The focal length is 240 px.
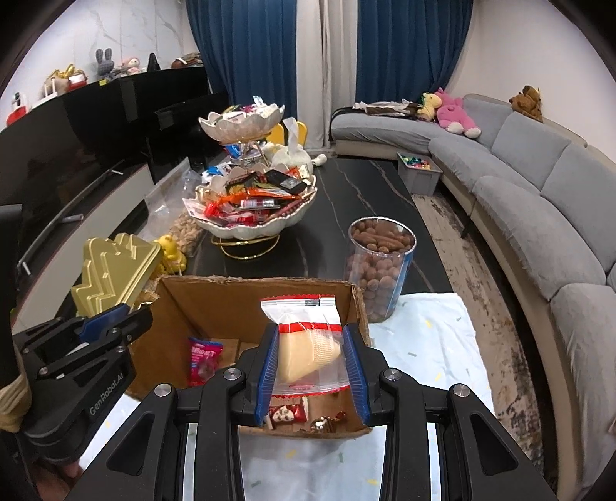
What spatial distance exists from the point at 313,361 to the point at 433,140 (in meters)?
1.827

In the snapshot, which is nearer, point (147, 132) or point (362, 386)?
point (362, 386)

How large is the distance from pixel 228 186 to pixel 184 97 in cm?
207.7

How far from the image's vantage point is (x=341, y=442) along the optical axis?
0.787 feet

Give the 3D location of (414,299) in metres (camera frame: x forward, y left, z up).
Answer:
(0.396, -0.185, -0.061)

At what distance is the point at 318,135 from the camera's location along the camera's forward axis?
7.148 feet

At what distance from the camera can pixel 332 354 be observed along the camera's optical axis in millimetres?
109

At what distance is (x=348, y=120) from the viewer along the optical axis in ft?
5.091

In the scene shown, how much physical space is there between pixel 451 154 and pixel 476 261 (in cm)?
66.5

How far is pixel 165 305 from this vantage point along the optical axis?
0.825ft

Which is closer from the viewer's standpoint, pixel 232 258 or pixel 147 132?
pixel 232 258

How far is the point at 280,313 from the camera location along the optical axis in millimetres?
130

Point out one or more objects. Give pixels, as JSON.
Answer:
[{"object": "clear cake packet", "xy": [308, 347]}]

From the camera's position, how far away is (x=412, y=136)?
4.757ft

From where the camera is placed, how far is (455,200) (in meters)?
1.410

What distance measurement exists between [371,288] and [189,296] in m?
0.243

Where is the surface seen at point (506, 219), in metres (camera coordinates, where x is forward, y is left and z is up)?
(0.701, -0.777, 0.182)

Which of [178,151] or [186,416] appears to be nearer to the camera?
[186,416]
